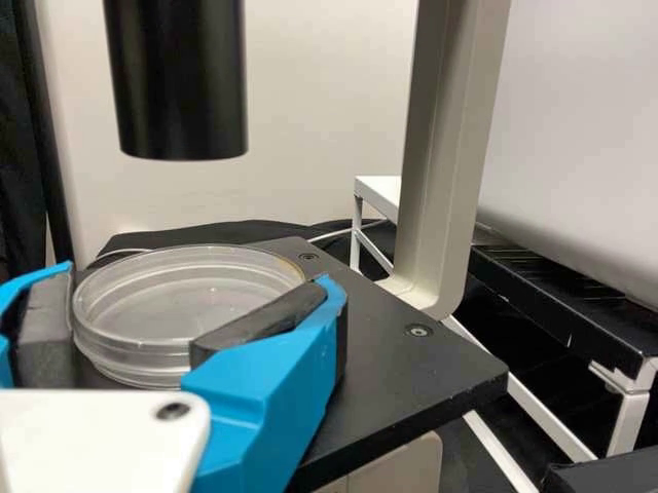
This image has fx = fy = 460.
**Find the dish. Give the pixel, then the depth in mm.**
<163, 309>, 182 mm

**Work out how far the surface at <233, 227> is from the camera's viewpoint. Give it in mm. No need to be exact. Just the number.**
893

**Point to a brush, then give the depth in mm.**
No brush in view.

